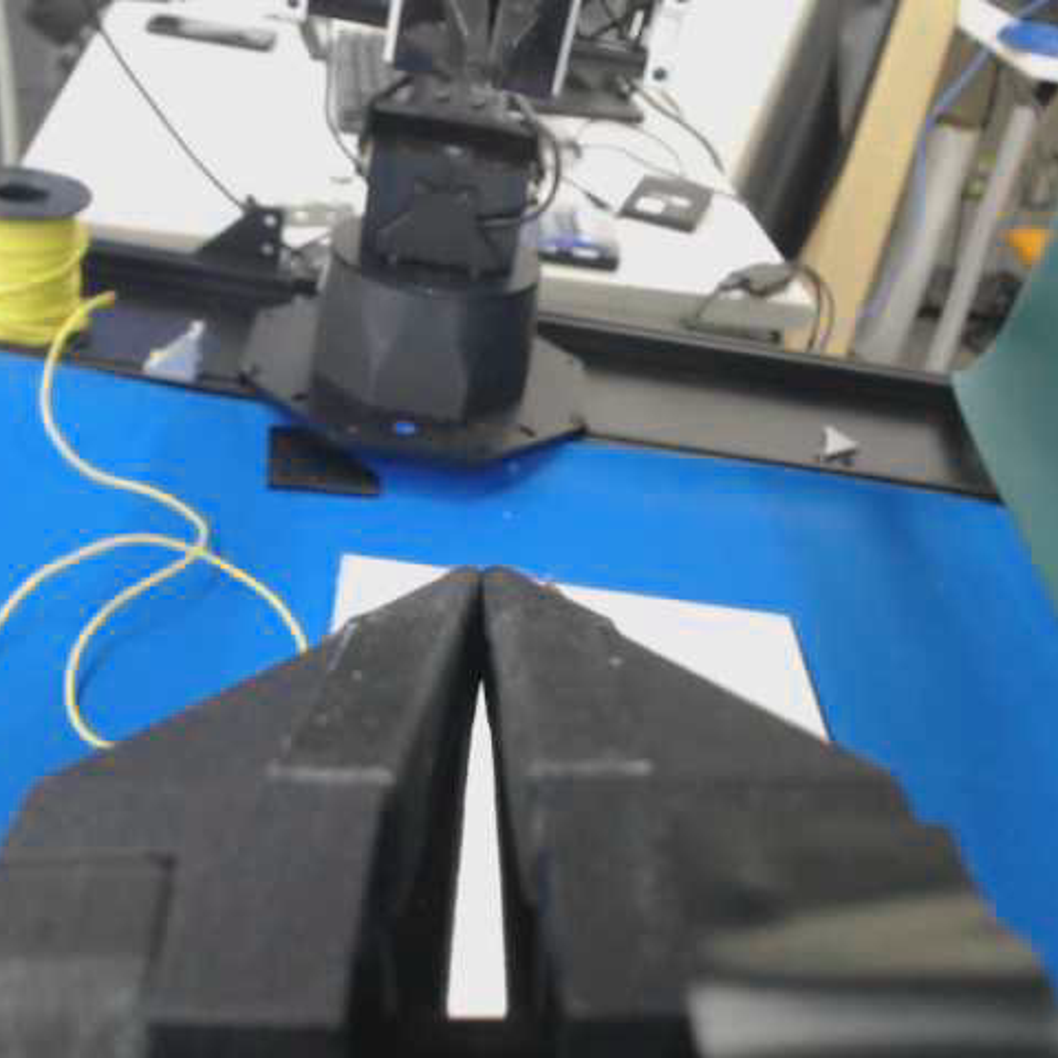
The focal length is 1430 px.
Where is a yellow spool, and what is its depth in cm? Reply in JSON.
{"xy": [20, 252], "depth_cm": 75.2}
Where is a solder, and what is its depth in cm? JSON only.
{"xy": [135, 538], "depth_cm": 62.5}
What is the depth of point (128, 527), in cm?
63.7
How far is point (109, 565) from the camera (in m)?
0.609
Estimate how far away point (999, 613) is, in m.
0.691
